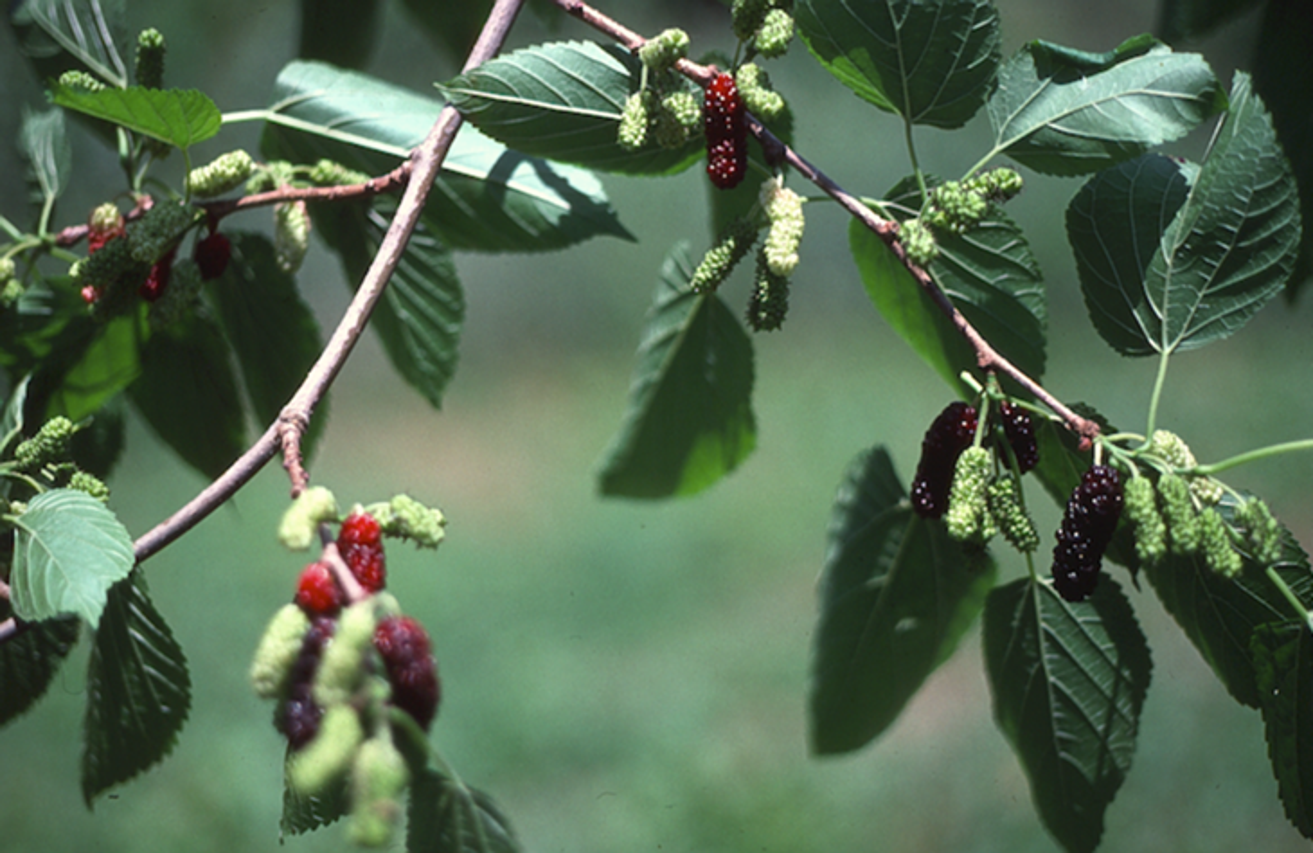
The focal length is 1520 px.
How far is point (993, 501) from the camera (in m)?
0.288
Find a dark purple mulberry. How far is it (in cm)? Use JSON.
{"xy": [1087, 531], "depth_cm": 28.6}
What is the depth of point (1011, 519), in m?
0.286
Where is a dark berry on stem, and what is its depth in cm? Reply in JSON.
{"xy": [941, 457], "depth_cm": 30.8}
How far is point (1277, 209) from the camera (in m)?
0.303
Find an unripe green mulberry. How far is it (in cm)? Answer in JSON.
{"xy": [346, 655], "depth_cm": 22.5}
